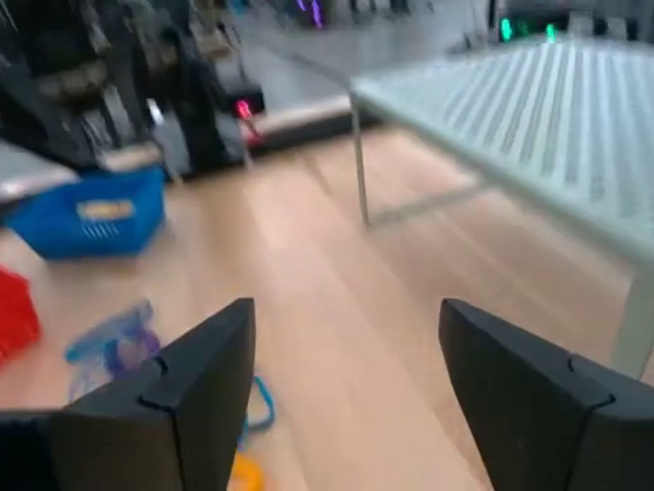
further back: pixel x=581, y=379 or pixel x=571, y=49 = pixel x=571, y=49
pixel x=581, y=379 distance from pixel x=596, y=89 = 0.33 m
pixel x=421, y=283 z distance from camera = 0.41 m
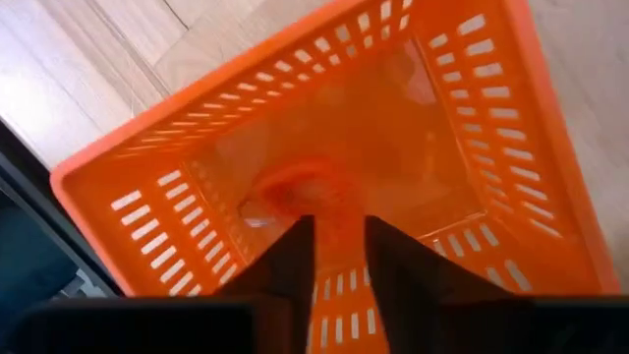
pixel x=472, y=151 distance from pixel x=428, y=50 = 0.05 m
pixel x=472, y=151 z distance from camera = 0.14 m
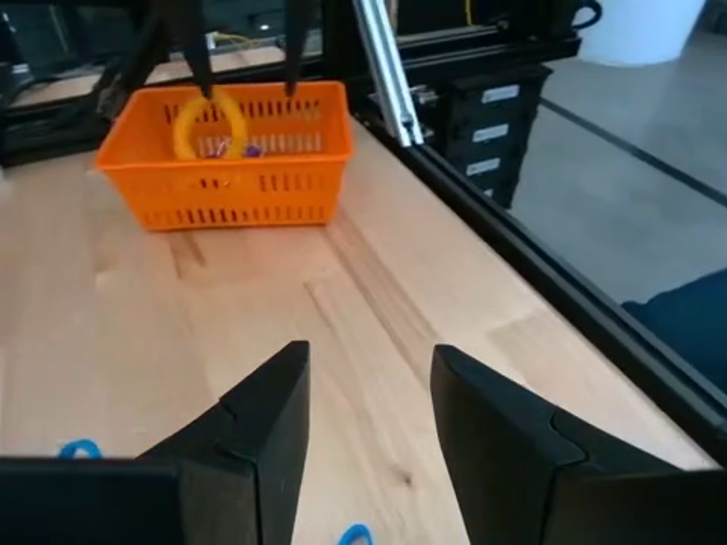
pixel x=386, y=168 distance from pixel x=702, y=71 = 2.60 m
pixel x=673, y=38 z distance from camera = 2.22 m
